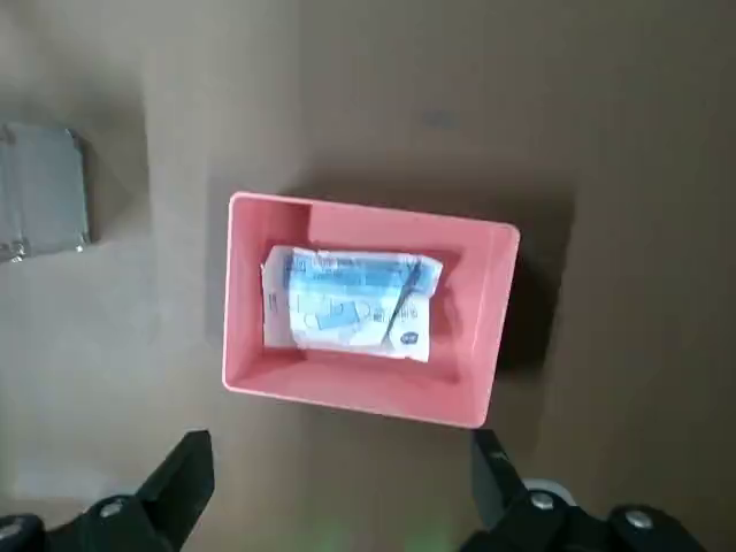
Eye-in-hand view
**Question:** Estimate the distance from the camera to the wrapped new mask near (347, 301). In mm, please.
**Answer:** 586 millimetres or so.

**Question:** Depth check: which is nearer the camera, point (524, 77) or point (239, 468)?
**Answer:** It's point (524, 77).

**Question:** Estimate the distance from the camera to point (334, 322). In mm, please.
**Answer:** About 596 millimetres.

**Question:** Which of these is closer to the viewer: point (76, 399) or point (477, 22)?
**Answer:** Point (477, 22) is closer to the camera.

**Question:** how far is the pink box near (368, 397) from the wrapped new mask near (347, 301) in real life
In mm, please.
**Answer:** Close to 125 millimetres.

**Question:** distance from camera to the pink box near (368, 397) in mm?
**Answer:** Looks like 558 millimetres.

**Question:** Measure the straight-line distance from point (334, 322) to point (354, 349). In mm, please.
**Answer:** approx 54 millimetres

